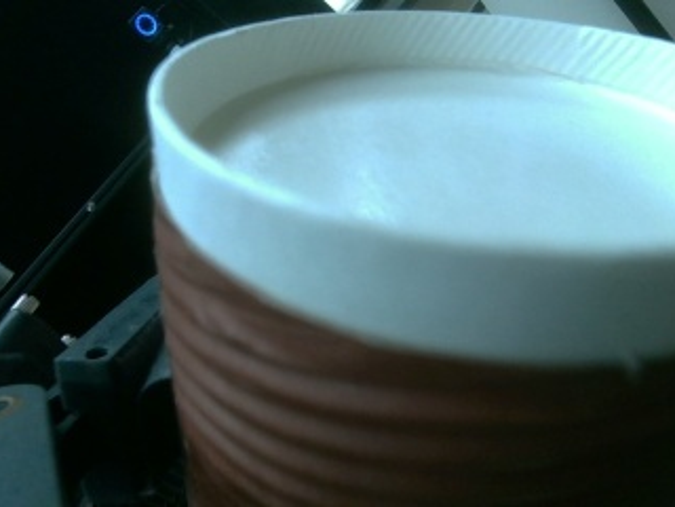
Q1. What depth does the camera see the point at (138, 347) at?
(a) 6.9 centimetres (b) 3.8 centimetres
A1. a

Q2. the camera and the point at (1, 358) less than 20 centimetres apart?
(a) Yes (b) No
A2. a

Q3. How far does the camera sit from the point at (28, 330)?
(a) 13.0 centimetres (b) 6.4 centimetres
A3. a

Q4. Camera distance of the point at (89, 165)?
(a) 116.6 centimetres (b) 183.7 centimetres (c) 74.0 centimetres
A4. a

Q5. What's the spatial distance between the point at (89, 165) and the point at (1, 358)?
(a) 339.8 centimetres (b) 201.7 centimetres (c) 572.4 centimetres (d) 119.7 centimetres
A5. d

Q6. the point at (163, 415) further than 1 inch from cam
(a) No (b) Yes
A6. b

